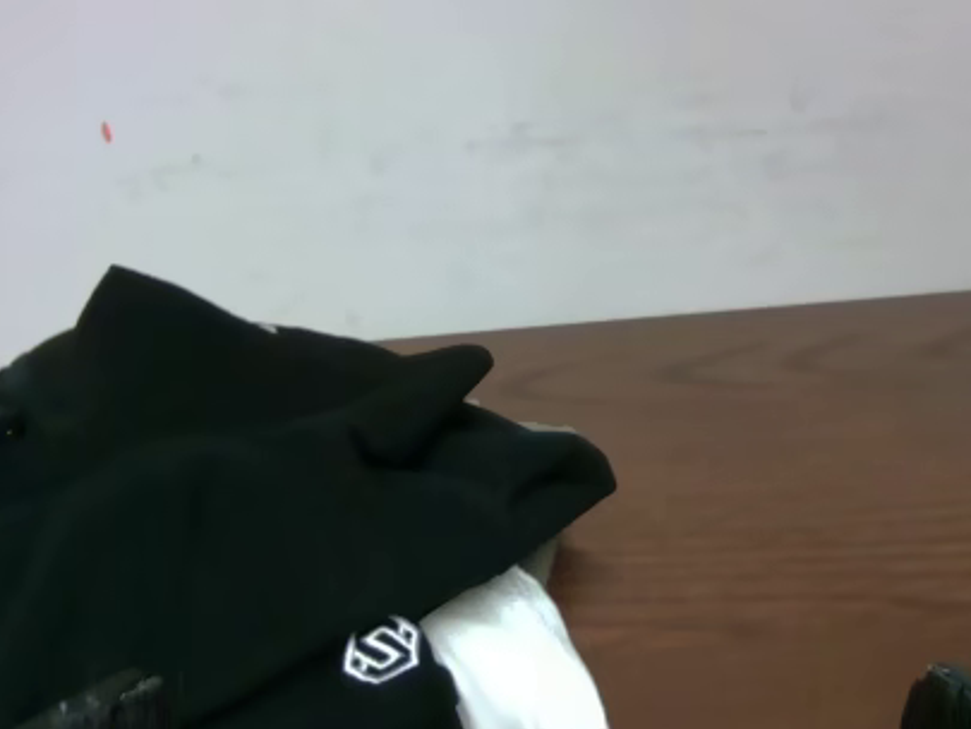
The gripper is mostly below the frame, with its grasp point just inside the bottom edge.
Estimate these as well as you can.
from the fingertips, is the black garment near (214,490) under 8 centimetres away
Answer yes or no.
No

